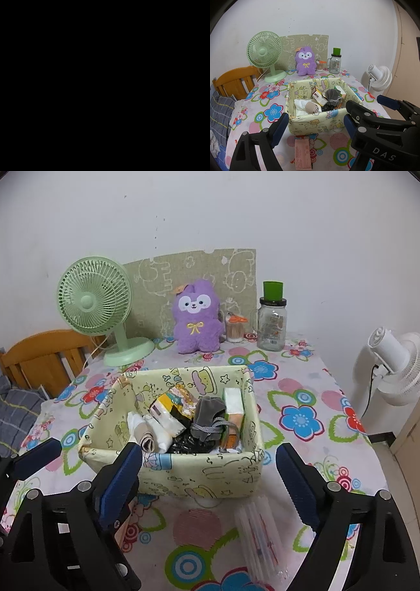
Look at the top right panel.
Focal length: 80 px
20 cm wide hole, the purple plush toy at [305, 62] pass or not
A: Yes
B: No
A
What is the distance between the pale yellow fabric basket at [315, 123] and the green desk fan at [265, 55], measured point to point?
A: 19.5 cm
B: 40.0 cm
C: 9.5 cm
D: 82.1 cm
B
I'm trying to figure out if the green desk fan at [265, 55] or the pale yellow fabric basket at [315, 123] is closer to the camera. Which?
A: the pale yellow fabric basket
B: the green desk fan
A
